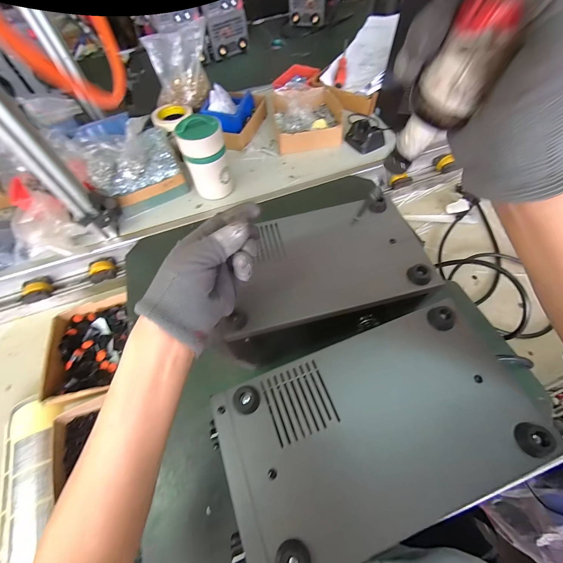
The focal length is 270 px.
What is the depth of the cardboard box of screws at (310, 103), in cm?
75.8
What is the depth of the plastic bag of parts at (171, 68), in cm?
72.6
